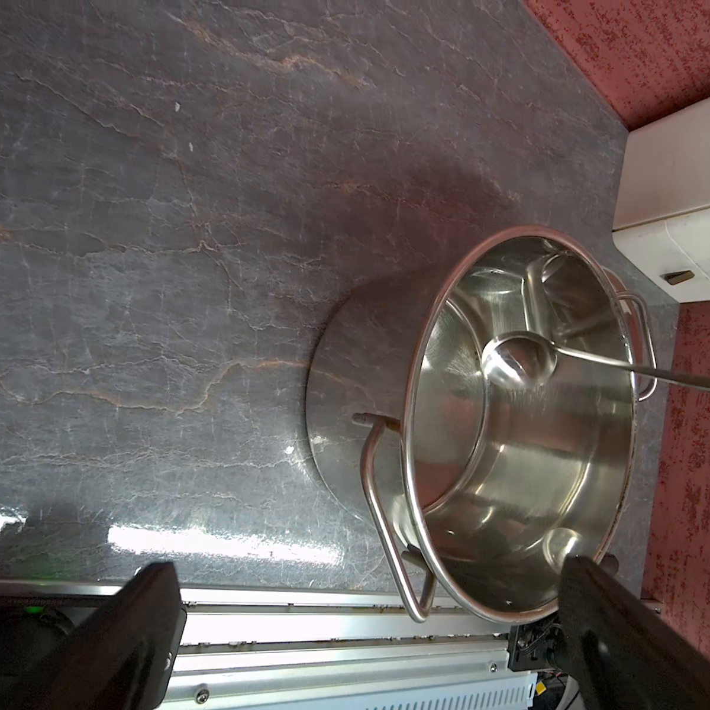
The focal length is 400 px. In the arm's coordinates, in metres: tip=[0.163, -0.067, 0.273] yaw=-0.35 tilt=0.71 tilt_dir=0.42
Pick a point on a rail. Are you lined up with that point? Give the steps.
Rail: pixel (328, 617)
Going straight down, the gripper lands at: (198, 420)
Offset right in the picture ≈ 0.115 m
Offset up in the picture ≈ -0.188 m
Picture right, in the arm's axes = (cos(yaw), sin(yaw)) = (cos(-0.35), sin(-0.35)) = (0.939, -0.343)
Picture up, in the arm's axes = (-sin(yaw), cos(yaw)) = (0.343, 0.939)
Move = offset right × picture right + offset up × picture up = 0.115 × (0.939, -0.343) + (-0.188) × (0.343, 0.939) = (0.044, -0.216) m
Target = tip + move = (0.163, -0.067) + (0.044, -0.216) = (0.207, -0.283) m
Length of the move = √(0.044² + (-0.216)²) = 0.220 m
Lined up (within 0.02 m)? 0.220 ≥ 0.02, so no
